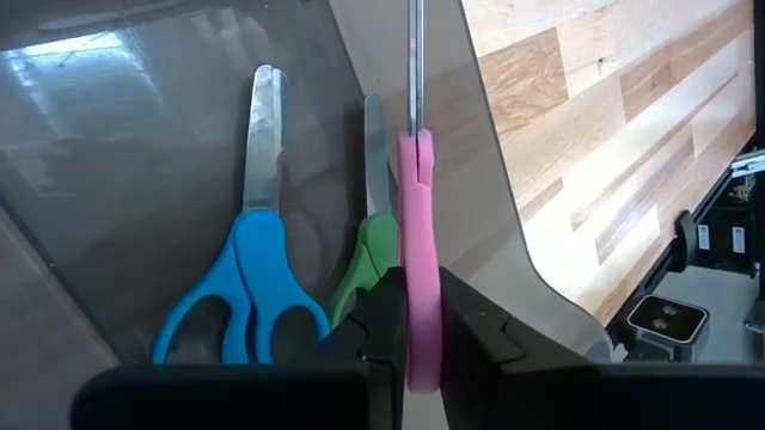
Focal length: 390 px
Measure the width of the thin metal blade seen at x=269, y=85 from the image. 1.1 cm
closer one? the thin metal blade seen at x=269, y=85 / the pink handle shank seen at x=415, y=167 the pink handle shank
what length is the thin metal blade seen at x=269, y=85 5.0 cm
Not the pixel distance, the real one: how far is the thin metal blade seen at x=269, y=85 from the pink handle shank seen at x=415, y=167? 6.6 cm
